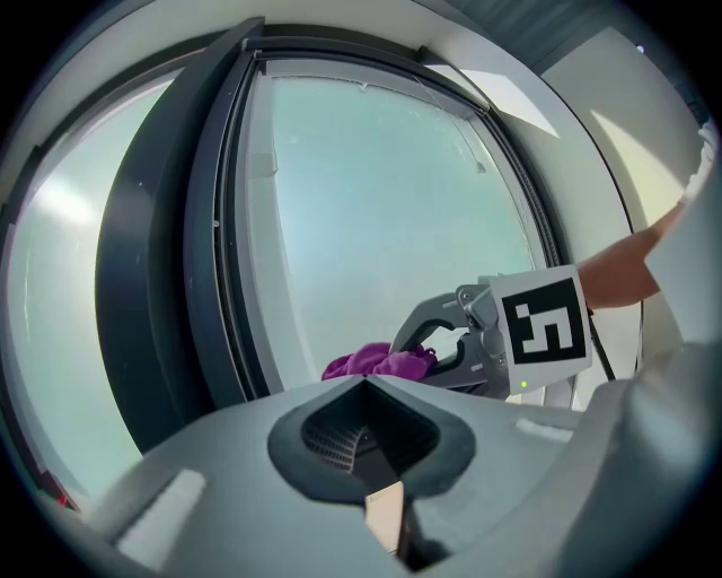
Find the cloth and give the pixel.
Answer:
(379, 361)

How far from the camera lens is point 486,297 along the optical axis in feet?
0.385

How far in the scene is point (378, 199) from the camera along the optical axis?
260 mm

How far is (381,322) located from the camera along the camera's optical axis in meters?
0.239

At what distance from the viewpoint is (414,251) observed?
10.69 inches

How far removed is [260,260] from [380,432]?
8.46 inches

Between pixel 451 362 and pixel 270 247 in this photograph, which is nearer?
pixel 451 362

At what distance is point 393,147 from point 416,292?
0.305 meters

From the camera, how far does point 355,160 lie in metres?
0.255

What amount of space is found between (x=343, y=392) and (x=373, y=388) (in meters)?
0.019

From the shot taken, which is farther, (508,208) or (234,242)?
(508,208)

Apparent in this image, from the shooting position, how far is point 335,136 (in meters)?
0.248

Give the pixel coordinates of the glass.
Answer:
[384, 204]

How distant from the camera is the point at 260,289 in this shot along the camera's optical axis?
18.7cm

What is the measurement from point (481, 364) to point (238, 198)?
309 mm

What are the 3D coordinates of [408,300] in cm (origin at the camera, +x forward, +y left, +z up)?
(25.8, -6.9, -1.5)

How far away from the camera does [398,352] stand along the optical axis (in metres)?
0.184

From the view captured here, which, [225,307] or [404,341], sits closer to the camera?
[225,307]

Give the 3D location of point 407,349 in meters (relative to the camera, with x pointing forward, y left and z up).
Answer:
(0.186, -0.050, -0.067)
